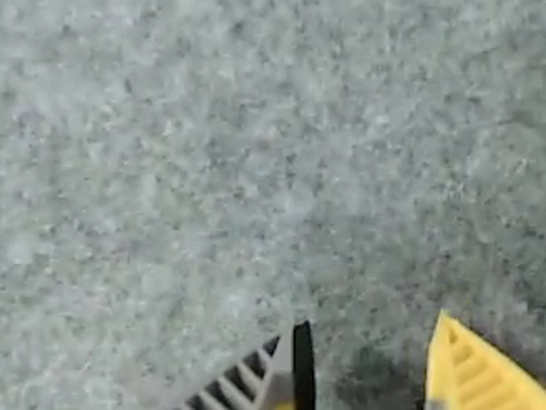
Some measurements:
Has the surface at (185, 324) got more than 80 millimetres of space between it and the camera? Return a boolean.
True
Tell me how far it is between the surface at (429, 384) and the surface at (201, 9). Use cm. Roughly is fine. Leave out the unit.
8
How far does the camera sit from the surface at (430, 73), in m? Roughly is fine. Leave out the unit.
0.13
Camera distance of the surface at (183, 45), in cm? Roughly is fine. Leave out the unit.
14
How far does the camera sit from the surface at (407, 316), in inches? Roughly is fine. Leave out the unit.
5
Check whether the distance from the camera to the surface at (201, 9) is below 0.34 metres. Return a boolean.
True
